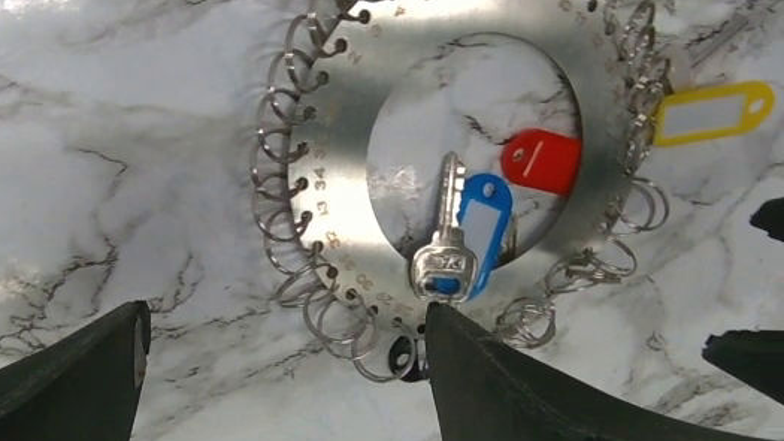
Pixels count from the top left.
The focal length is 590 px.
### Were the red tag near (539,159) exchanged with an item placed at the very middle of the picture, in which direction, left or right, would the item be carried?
Right.

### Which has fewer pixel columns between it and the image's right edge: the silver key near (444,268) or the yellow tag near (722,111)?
The yellow tag.

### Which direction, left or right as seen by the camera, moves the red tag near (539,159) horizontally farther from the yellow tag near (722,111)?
Left.

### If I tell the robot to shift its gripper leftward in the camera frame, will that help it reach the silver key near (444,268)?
No.

